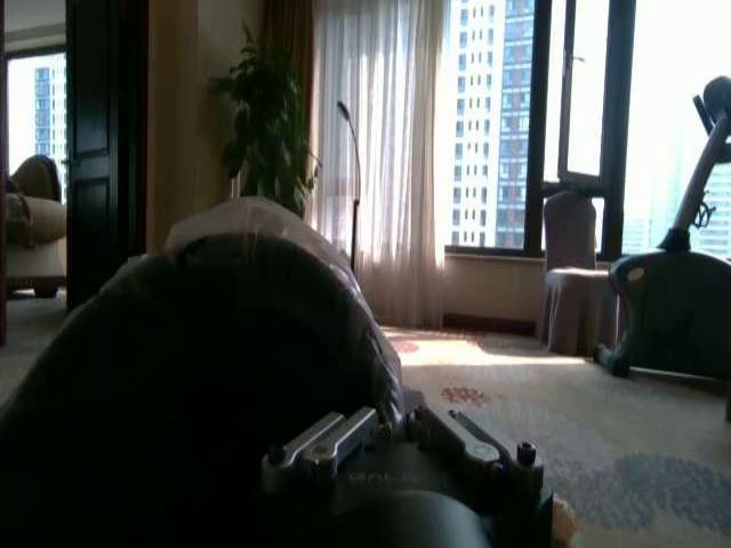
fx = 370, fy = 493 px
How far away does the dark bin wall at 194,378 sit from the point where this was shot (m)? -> 0.196
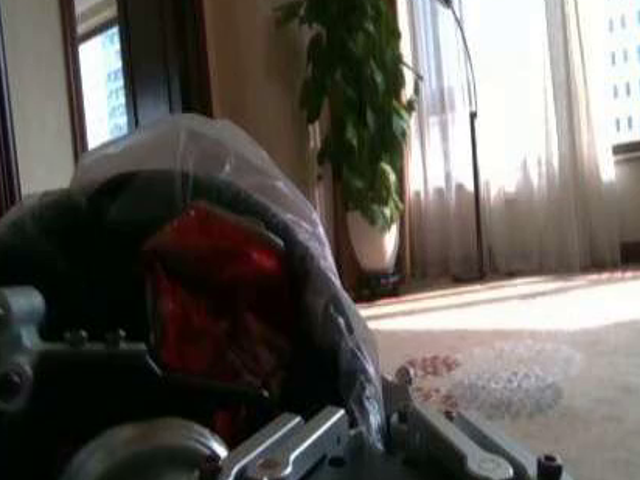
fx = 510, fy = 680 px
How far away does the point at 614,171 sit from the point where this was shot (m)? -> 2.880
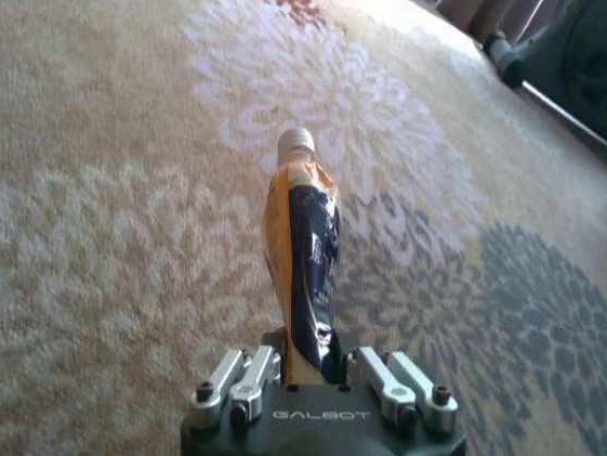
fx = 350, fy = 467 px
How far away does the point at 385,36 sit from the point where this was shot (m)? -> 1.022
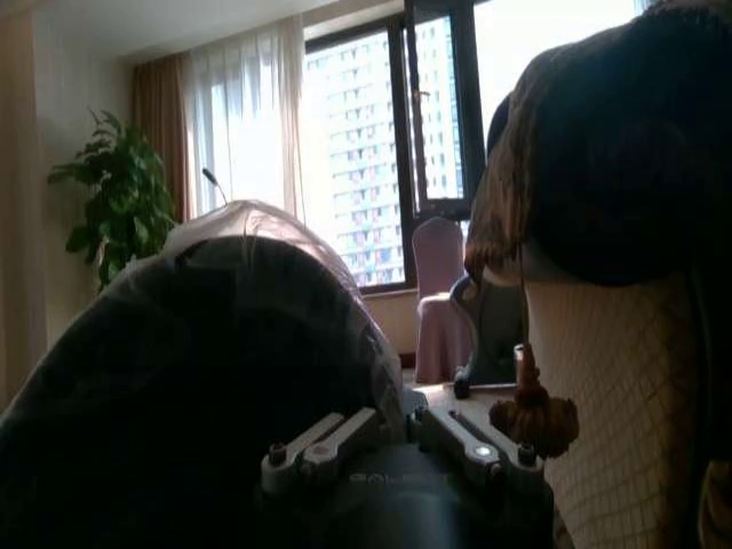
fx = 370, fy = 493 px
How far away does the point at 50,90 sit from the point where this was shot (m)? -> 2.703
